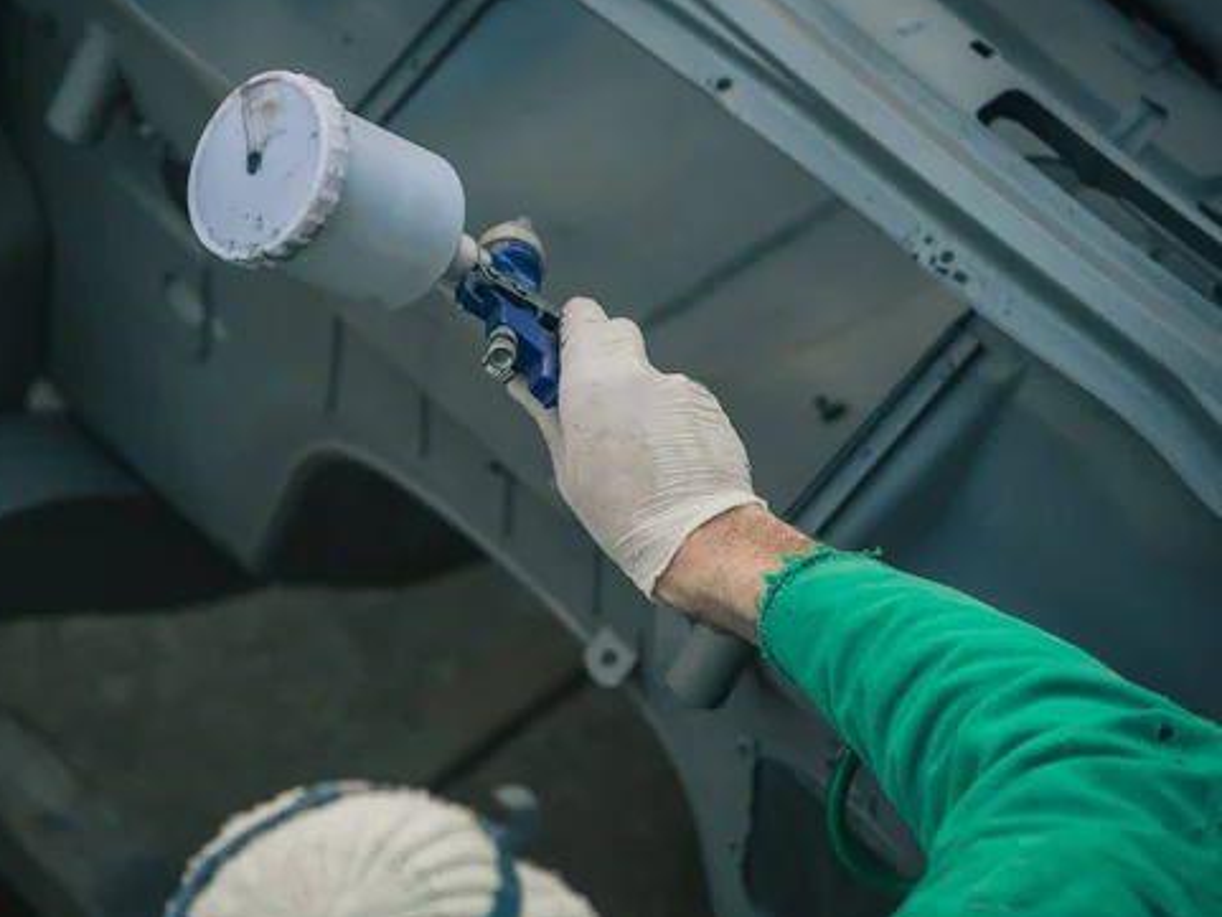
- how far apart the spray gun at (364, 219) and the air hose at (844, 836)
- 0.40 m
- how far apart the blue spray gun body at (514, 311) and the white cup lid at (268, 168)
- 0.15 m
- how far apart the white latex glove at (636, 445) and the spot at (153, 278)
- 0.62 m
